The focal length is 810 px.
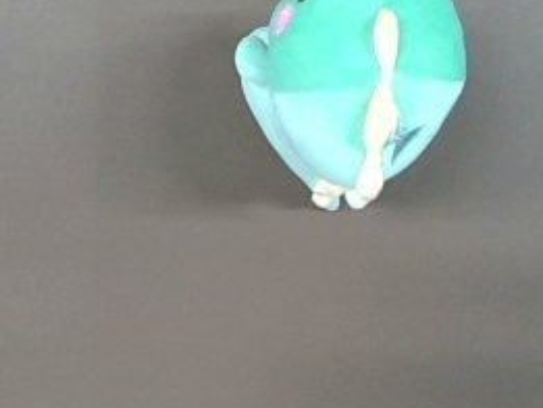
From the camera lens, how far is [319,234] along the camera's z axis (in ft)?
1.96

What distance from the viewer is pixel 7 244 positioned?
582 millimetres

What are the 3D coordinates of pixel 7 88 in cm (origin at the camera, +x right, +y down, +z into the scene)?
(-19.2, -8.4, 56.7)

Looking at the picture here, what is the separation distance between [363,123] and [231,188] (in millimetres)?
191

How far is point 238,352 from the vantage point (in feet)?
1.99

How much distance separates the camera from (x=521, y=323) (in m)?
0.62

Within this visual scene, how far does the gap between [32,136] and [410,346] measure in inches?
12.59

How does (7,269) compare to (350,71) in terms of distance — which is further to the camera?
(7,269)

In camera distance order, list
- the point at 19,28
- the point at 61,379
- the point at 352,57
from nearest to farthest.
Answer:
1. the point at 352,57
2. the point at 19,28
3. the point at 61,379

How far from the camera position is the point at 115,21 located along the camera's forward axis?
1.858 feet

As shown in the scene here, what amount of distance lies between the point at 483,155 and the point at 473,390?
0.577 ft

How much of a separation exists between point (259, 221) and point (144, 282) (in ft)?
0.32

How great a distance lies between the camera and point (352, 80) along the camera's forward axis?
41.3 centimetres

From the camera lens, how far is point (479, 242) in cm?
60.7

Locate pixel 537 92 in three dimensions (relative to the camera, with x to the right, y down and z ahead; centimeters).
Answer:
(18.6, -7.9, 59.5)

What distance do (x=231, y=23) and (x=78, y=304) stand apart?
0.772ft

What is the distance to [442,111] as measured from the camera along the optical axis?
428 millimetres

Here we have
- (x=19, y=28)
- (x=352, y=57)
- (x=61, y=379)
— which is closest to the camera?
(x=352, y=57)

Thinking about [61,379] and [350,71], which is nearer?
[350,71]

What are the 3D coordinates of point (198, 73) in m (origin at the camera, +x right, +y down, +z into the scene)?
(-0.053, -0.093, 0.575)

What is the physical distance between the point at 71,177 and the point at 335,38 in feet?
0.82

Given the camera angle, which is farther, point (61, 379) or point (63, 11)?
point (61, 379)

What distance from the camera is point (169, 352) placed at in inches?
23.71
